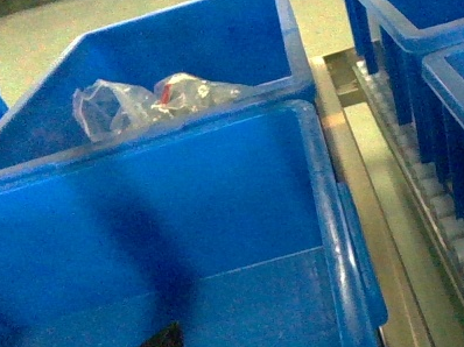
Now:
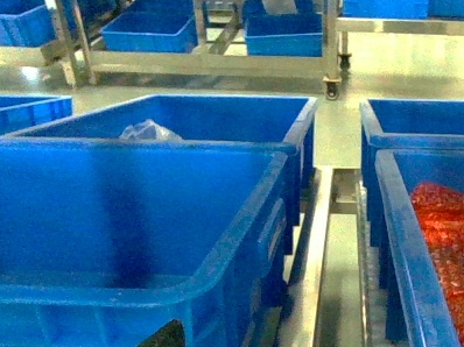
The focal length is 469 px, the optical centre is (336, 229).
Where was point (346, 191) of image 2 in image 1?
[344, 78]
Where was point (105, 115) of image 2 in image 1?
[43, 91]
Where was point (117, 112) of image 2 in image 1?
[52, 79]
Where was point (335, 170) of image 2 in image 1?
[325, 59]
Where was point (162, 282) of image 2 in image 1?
[211, 287]
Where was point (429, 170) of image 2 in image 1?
out of view
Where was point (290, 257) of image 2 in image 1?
hidden
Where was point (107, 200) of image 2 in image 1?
[112, 223]
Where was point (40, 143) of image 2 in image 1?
out of view
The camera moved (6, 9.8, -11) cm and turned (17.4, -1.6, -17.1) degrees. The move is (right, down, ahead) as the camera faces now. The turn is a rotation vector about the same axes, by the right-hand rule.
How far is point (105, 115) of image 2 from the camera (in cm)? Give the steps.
Match in image 1: (43, 91)
Lens distortion: small
Corrected for the turn = (43, 91) rotated by (-17.4, 1.6, 17.1) degrees = (108, 165)
Parallax in y = 165 - 115 = 50 px
Pixels from centre = 165 - 229 = -64 px
Depth = (focal length * move down - pixels from centre * move ahead) / parallax = (469 * 9.8 - (-64) * (-11)) / 50 = (4596.2 - 704) / 50 = 3892.2 / 50 = 77.8 cm
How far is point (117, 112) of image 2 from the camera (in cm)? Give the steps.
Match in image 1: (52, 79)
Lens distortion: small
Corrected for the turn = (52, 79) rotated by (-17.4, 1.6, 17.1) degrees = (120, 158)
Parallax in y = 158 - 112 = 46 px
Pixels from centre = 158 - 229 = -71 px
Depth = (focal length * move down - pixels from centre * move ahead) / parallax = (469 * 9.8 - (-71) * (-11)) / 46 = (4596.2 - 781) / 46 = 3815.2 / 46 = 82.9 cm
